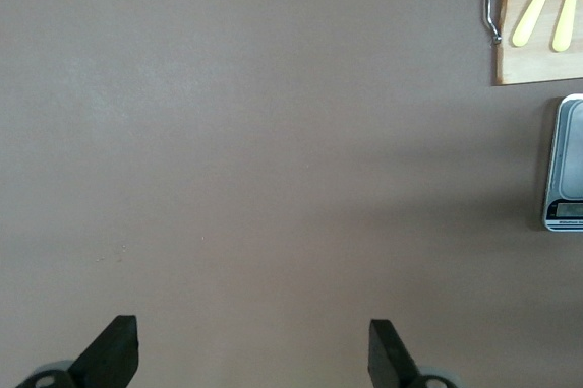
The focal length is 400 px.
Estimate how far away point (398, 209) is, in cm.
61.4
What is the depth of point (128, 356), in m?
0.146
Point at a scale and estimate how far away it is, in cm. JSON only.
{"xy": [573, 197], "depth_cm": 57.1}
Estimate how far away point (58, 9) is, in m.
0.558
